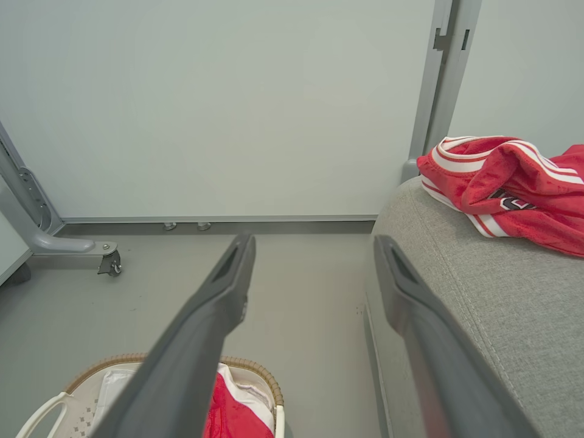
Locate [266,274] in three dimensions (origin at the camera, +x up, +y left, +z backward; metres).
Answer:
(-0.137, 0.061, -0.735)

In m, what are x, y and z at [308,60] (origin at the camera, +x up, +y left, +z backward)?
(0.314, -0.032, -0.585)

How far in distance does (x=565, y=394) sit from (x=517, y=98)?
62.6cm

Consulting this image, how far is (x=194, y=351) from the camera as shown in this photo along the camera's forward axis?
70 millimetres

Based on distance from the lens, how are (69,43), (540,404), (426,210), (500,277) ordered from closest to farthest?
1. (540,404)
2. (500,277)
3. (426,210)
4. (69,43)

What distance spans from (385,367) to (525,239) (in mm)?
224

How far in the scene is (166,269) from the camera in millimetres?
771

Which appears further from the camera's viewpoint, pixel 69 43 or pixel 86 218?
pixel 86 218

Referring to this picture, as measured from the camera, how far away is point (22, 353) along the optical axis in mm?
604

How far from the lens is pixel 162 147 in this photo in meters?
0.709

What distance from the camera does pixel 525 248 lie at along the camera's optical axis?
0.269m

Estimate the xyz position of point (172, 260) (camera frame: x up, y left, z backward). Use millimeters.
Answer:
(-110, 315, -799)

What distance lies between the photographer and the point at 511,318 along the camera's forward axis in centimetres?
22.7

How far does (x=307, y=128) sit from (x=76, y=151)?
0.560 meters

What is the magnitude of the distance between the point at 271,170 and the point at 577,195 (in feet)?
1.887

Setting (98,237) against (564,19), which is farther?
(98,237)

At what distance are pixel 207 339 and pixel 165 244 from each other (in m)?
0.847

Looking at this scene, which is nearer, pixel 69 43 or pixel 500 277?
pixel 500 277

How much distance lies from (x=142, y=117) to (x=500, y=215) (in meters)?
0.698

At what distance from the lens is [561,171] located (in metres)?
0.251

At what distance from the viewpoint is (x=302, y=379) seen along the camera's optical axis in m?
0.525

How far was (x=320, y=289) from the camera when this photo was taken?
0.684 m

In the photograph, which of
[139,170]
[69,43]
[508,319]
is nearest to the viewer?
[508,319]
